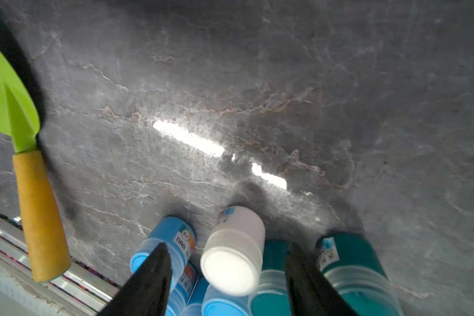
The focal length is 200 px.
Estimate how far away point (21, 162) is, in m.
0.158
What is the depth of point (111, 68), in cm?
12.5
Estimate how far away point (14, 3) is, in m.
0.130
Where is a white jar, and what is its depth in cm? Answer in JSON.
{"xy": [233, 255], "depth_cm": 10.4}
